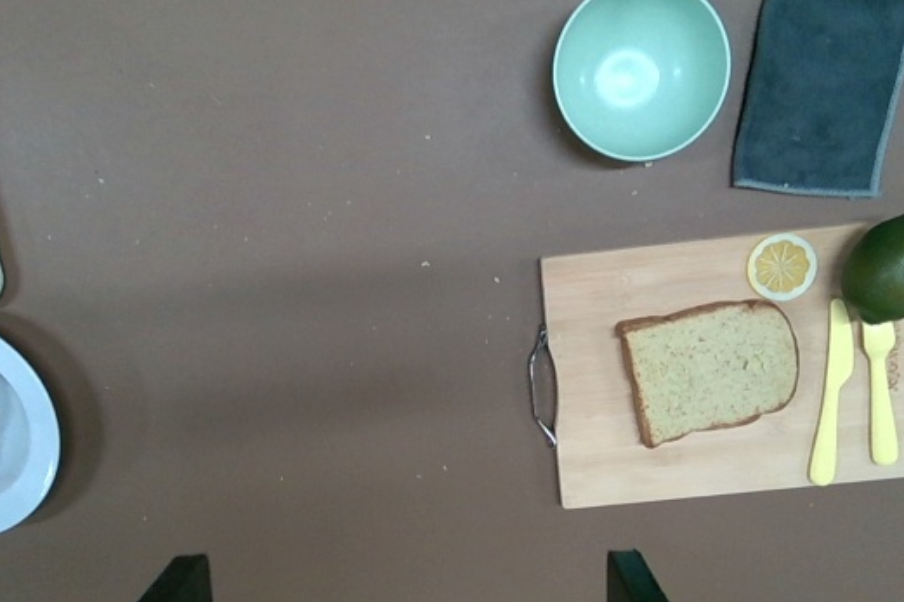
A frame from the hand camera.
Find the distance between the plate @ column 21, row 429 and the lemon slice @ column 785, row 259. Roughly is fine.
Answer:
About 70 cm apart.
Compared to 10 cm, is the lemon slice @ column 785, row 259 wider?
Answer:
No.
